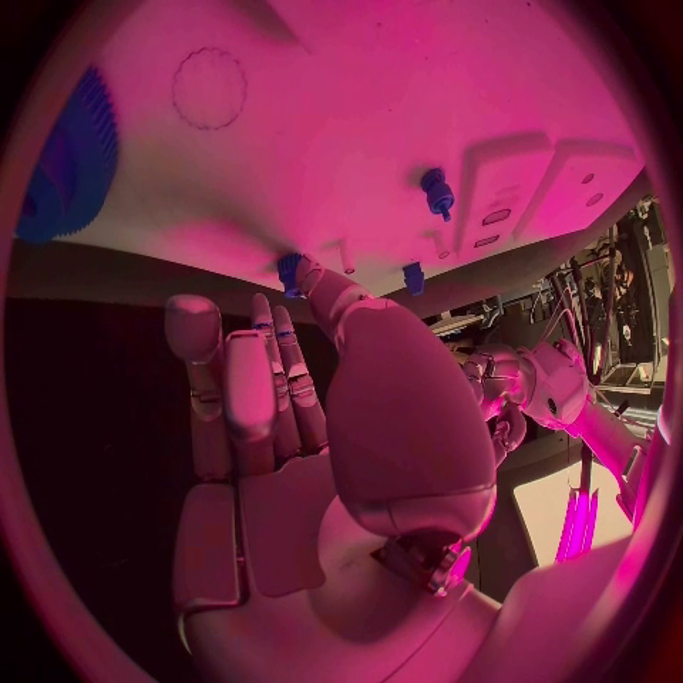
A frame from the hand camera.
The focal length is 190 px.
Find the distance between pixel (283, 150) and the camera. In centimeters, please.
around 5.8 centimeters

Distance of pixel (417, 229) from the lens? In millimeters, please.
around 128 millimeters

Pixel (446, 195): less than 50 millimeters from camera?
no

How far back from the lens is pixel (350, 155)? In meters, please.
around 0.067 meters

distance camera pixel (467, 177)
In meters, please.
around 0.076 meters

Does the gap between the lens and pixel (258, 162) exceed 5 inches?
no

